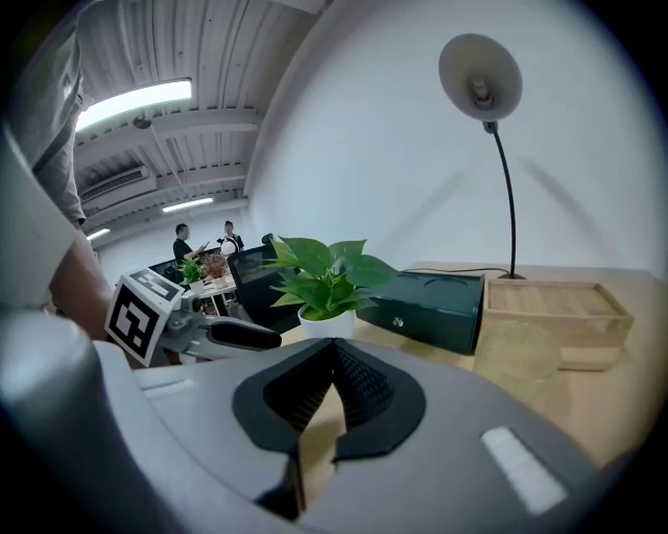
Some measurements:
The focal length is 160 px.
Q1. Measure the straight-line distance from the point at x=384, y=167 to the plant at x=327, y=280.
1) 0.45m
2) 0.72m
A1. 2) 0.72m

Q2. The point at x=328, y=130 nearer to the lens than the plant at x=327, y=280?
1) Yes
2) No
A2. 2) No

Q3. is the point at x=286, y=210 further away than 0.9m from cam
1) Yes
2) No
A3. 1) Yes

Q4. Which lies at the greater depth: the point at x=384, y=167 or the point at x=353, y=170?
1) the point at x=353, y=170
2) the point at x=384, y=167
A4. 1) the point at x=353, y=170

Q5. Where along the depth axis is the point at x=308, y=148, counting from the camera?
1) 0.56m
2) 1.10m
A5. 2) 1.10m

